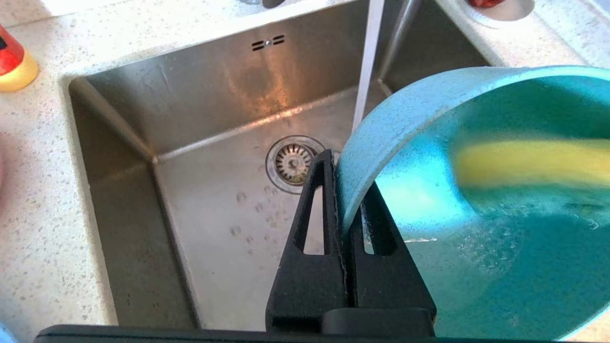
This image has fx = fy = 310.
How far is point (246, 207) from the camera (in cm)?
53.2
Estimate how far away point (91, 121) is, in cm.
38.9
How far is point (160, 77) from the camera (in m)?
0.426
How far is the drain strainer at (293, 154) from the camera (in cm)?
59.9
